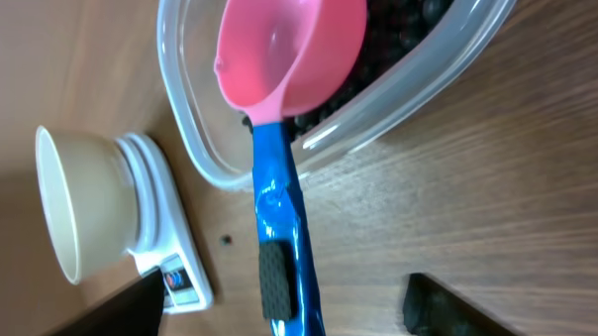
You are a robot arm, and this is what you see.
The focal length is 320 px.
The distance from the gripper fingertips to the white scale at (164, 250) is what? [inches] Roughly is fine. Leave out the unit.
12
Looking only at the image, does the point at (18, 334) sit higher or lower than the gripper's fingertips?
lower
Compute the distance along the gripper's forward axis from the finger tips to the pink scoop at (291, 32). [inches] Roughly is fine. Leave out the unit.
3
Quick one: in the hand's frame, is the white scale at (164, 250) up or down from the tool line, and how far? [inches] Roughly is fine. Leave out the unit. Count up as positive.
-6
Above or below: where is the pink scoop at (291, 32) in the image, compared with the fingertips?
above
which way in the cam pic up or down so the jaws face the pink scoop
up
